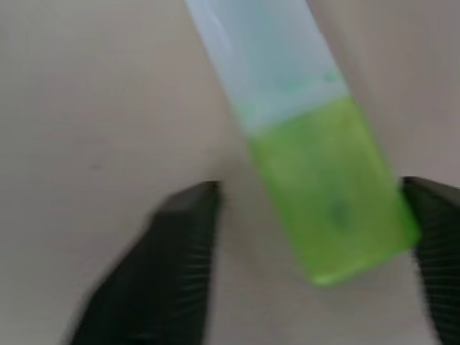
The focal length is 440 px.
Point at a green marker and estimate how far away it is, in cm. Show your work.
Pixel: (283, 80)
Edge pixels: (226, 95), (326, 45)
Apparent size = √((326 - 226)² + (95 - 45)²) = 112 px
True size ≈ 2.6 cm
Depth = focal length × true size / apparent size = 440 × 2.6 / 112 = 10.2 cm
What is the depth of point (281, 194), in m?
0.096
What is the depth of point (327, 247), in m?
0.092
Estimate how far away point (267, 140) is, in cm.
9.8
